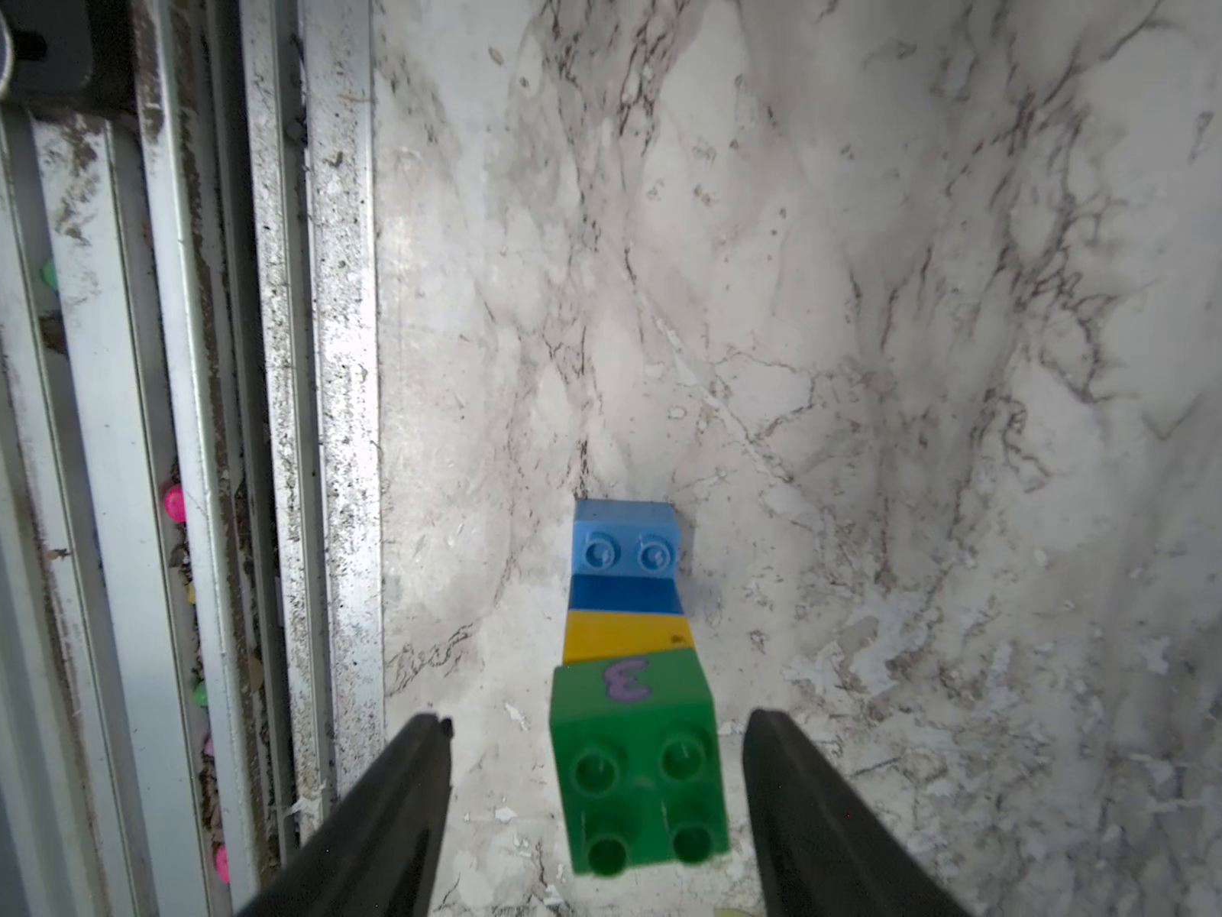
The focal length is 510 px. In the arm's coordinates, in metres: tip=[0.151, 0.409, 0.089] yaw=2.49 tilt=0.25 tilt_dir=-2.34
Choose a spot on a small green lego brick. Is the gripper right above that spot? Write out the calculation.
Small green lego brick: at (634, 727)
Spot straight below the gripper: (587, 745)
Error right in the picture ≈ 0.009 m
Error up in the picture ≈ 0.003 m
Picture right, in the arm's axes = (cos(yaw), sin(yaw)) = (cos(2.49), sin(2.49)) = (-0.795, 0.606)
Picture up, in the arm's axes = (-sin(yaw), cos(yaw)) = (-0.606, -0.795)
Move = error right × picture right + error up × picture up = 0.009 × (-0.795, 0.606) + 0.003 × (-0.606, -0.795) = (-0.009, 0.003) m
New position = tip + move = (0.151, 0.409) + (-0.009, 0.003) = (0.142, 0.412) m
Distance to move = √((-0.009)² + 0.003²) = 0.009 m
Lined up (within 0.02 m)? 0.009 < 0.02, so yes
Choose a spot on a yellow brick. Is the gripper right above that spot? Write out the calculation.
Yellow brick: at (603, 635)
Spot straight below the gripper: (587, 745)
Error right in the picture ≈ 0.005 m
Error up in the picture ≈ 0.004 m
Picture right, in the arm's axes = (cos(yaw), sin(yaw)) = (cos(2.49), sin(2.49)) = (-0.795, 0.606)
Picture up, in the arm's axes = (-sin(yaw), cos(yaw)) = (-0.606, -0.795)
Move = error right × picture right + error up × picture up = 0.005 × (-0.795, 0.606) + 0.004 × (-0.606, -0.795) = (-0.006, 0.000) m
New position = tip + move = (0.151, 0.409) + (-0.006, 0.000) = (0.145, 0.409) m
Distance to move = √((-0.006)² + 0.000²) = 0.006 m
Lined up (within 0.02 m)? 0.006 < 0.02, so yes
